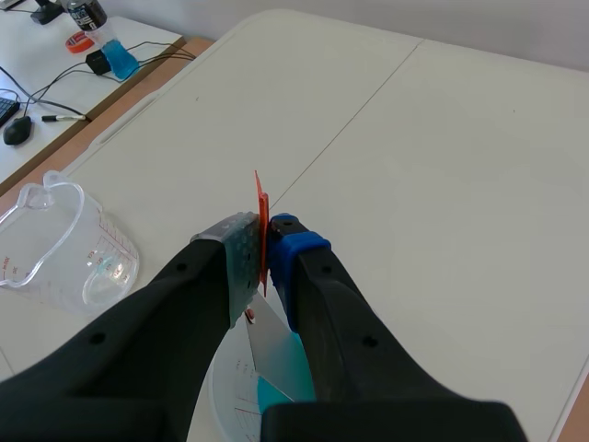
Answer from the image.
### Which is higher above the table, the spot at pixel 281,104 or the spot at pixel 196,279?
The spot at pixel 196,279.

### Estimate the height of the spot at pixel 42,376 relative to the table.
About 22.2cm.

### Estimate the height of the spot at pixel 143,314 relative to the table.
About 21.0cm.

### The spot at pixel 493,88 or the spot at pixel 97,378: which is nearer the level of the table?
The spot at pixel 493,88.

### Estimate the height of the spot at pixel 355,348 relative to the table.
About 20.5cm.

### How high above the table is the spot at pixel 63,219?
About 6.3cm.

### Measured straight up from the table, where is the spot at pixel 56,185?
About 8.6cm.

